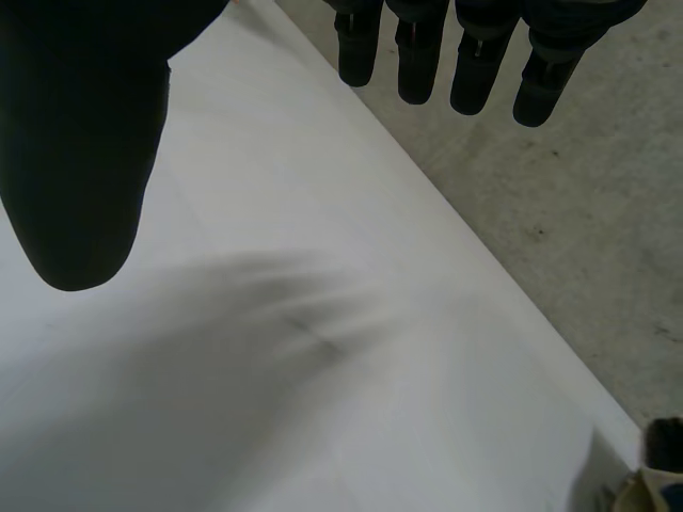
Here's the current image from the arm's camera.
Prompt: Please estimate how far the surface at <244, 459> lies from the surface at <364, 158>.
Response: Roughly 0.437 m.

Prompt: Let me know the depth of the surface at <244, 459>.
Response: Roughly 0.168 m.

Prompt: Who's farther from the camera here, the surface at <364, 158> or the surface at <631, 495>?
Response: The surface at <364, 158>.

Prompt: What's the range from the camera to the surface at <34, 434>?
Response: Roughly 0.129 m.

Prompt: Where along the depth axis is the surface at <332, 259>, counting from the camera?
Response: Roughly 0.316 m.

